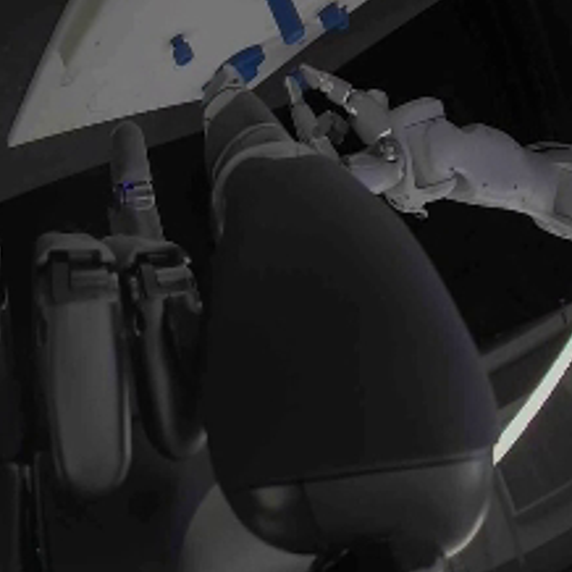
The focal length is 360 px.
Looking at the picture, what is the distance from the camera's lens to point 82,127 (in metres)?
0.26

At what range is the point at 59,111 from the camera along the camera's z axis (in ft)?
0.66

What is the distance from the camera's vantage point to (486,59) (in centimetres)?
114.6

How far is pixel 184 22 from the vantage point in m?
0.19

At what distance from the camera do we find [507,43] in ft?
3.69

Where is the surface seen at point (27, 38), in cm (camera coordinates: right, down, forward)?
(-12.3, -9.3, 12.0)

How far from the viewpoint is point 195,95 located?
36.0cm

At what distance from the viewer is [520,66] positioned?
3.743ft

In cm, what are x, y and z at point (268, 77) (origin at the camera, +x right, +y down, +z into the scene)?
(-2.0, -25.5, 50.3)

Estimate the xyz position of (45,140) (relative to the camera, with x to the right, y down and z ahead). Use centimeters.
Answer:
(-19.8, -9.2, 23.6)

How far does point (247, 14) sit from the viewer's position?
0.746 ft

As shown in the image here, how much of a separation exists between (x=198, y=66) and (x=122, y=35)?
5.35 inches

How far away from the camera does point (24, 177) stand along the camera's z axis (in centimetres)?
27.4
